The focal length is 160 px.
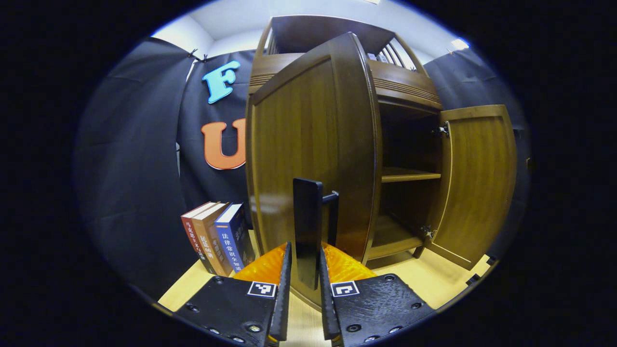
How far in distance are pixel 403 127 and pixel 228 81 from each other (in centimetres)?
94.7

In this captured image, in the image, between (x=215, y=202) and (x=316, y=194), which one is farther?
(x=215, y=202)

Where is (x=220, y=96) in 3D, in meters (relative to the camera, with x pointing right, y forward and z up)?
(-0.481, 0.655, 0.510)

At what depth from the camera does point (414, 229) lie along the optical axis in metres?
0.45

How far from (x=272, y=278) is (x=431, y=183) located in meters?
0.52

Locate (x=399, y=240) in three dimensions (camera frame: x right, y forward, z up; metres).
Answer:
(0.337, 0.435, -0.262)

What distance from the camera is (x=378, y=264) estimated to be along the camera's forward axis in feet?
1.34

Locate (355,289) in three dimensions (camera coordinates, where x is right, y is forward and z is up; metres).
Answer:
(0.027, 0.060, -0.071)

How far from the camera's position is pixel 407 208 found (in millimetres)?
519

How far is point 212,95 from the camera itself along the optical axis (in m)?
0.65

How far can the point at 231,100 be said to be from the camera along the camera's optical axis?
2.207 feet

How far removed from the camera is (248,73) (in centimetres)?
66.3

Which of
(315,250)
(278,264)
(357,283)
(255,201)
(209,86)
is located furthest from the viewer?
(209,86)

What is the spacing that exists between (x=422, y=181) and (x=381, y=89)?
37.1cm

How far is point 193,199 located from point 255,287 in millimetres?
878

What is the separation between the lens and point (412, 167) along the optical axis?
486mm

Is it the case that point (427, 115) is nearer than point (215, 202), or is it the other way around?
point (427, 115)

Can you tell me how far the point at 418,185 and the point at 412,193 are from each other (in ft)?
0.16

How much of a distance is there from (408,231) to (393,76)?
0.61m

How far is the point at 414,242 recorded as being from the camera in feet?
1.29

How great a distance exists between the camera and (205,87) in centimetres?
62.8

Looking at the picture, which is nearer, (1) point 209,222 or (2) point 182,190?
(1) point 209,222

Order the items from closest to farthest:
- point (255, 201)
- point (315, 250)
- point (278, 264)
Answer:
point (278, 264), point (315, 250), point (255, 201)
